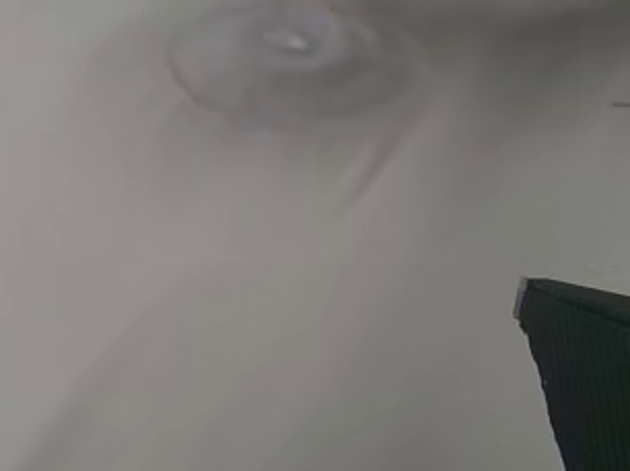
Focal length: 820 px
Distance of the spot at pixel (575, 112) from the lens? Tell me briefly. Maybe 25.5 cm.
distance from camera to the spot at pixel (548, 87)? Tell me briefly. Close to 26.1 cm.
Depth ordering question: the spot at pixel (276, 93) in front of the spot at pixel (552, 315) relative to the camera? No
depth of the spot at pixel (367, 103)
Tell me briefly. 25.7 cm or so.
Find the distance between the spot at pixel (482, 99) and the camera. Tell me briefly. I'd estimate 25.8 cm.
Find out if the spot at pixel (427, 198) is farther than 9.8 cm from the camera Yes
